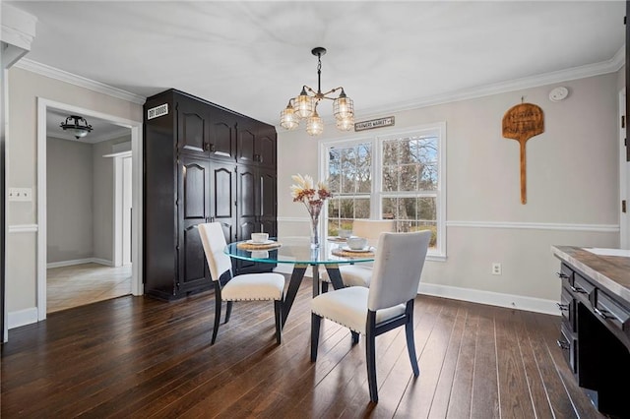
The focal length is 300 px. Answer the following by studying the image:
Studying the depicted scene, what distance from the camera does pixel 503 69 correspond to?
2865 mm

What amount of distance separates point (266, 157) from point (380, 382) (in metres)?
3.62

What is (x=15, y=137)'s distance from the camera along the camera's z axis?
8.77 ft

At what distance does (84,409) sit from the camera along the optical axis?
158 cm

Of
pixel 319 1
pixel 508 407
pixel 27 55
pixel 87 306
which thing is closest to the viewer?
pixel 508 407

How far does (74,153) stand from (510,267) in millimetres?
7168

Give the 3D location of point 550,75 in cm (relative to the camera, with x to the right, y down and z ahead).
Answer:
(233, -133, 295)

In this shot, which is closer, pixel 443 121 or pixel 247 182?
pixel 443 121

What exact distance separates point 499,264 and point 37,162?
15.6 ft

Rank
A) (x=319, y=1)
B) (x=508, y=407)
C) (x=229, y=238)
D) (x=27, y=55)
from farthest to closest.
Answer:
1. (x=229, y=238)
2. (x=27, y=55)
3. (x=319, y=1)
4. (x=508, y=407)

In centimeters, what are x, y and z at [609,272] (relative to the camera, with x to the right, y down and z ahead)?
(123, 27, 125)

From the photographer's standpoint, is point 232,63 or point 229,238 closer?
point 232,63

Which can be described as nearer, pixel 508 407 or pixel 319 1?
pixel 508 407

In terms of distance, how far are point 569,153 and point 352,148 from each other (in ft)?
7.91

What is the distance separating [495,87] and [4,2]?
13.7 ft

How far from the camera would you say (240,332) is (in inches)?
100

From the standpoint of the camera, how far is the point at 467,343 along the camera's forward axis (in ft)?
7.73

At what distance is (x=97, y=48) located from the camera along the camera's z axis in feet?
8.12

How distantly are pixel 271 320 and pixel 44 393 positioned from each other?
5.23 feet

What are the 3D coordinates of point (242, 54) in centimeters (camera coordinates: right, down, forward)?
(-63, -134, 257)

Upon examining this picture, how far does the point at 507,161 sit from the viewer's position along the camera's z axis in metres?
3.21

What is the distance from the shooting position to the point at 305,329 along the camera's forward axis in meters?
2.60

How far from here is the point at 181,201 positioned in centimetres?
339
